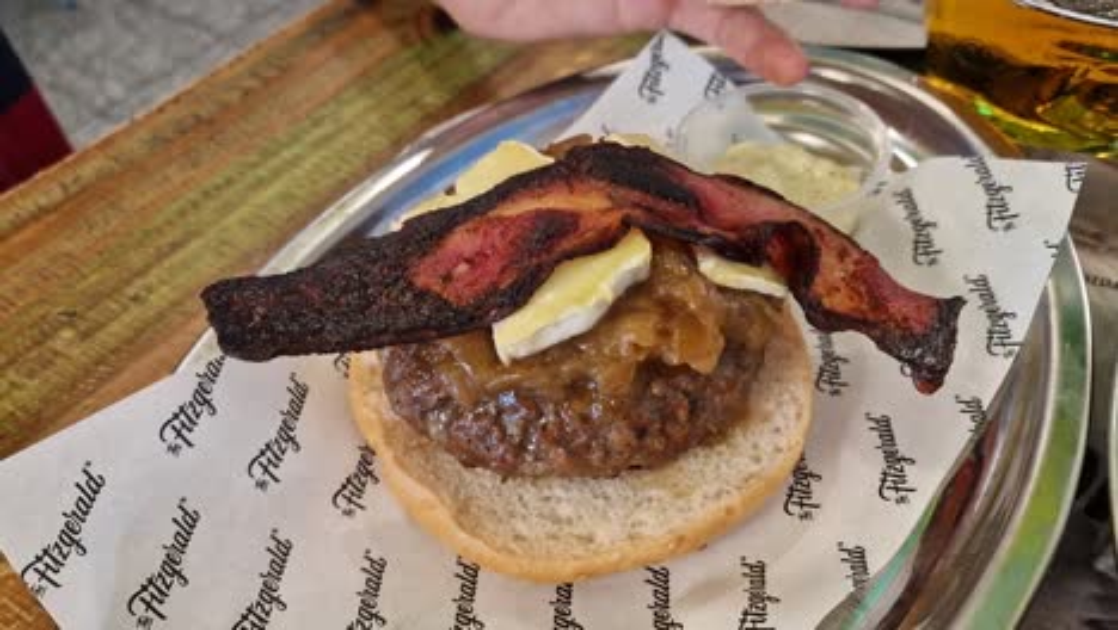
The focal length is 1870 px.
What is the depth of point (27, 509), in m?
0.473
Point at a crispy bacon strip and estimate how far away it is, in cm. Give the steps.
Position in the image: (555, 230)
Endpoints: (204, 294), (956, 301)
Apparent span = √((956 - 204)² + (301 - 294)²) = 752 px
Actual span ≈ 18.8 cm
Distance = focal length × actual span / apparent span = 1870 × 18.8 / 752 = 46.8 cm
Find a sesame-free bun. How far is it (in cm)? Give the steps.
Position in the image: (593, 507)
Endpoints: (402, 502), (799, 454)
Apparent span = √((799 - 402)² + (502 - 454)²) = 400 px
Actual span ≈ 10.2 cm
Distance = focal length × actual span / apparent span = 1870 × 10.2 / 400 = 47.7 cm
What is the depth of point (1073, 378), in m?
0.493
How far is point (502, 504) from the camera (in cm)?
48.0
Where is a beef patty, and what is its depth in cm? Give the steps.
Position in the image: (596, 383)
Endpoints: (409, 421), (768, 335)
Apparent span = √((768 - 409)² + (421 - 335)²) = 369 px
Actual span ≈ 9.2 cm
Distance = focal length × actual span / apparent span = 1870 × 9.2 / 369 = 46.6 cm
